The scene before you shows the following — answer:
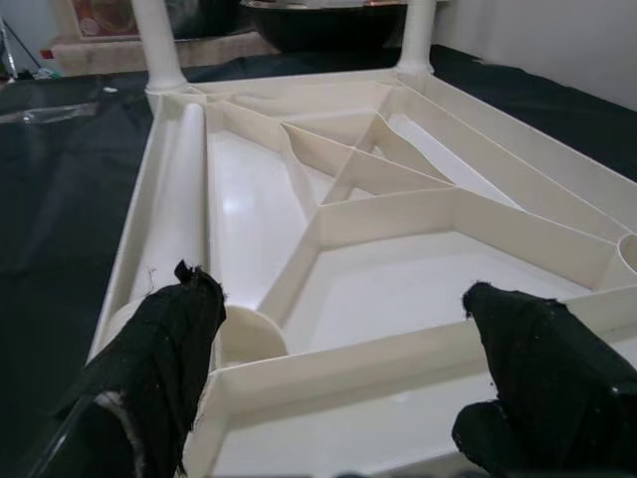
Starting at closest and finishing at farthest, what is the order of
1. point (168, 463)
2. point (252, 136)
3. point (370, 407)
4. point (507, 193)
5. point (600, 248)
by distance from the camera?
point (168, 463), point (370, 407), point (600, 248), point (507, 193), point (252, 136)

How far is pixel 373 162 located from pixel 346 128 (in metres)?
0.11

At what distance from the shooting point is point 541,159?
1.079 ft

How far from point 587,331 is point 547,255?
190 mm

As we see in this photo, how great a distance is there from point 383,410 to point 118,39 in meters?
1.05

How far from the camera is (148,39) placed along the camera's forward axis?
0.45m

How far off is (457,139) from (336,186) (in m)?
0.15

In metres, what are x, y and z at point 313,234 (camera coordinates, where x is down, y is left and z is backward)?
(-0.004, 0.005, -0.259)

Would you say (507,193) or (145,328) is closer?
(145,328)

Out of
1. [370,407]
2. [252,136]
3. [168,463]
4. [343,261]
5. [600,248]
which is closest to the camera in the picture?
[168,463]

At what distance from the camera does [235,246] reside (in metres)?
0.27

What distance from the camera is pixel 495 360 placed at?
0.09 metres

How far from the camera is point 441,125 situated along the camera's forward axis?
42.1 centimetres

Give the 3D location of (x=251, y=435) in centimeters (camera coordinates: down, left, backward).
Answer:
(7.5, 2.7, -15.7)

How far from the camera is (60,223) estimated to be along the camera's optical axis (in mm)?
302

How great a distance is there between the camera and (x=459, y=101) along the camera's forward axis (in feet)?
1.47

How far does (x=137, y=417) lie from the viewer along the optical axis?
61 mm

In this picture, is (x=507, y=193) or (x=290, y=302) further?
(x=507, y=193)

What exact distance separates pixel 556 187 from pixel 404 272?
12.5cm

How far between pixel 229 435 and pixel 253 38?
1.02 m

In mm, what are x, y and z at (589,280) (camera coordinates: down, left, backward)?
(22, -150, -227)

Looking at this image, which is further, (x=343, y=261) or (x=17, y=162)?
(x=17, y=162)

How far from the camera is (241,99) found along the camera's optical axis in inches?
18.97
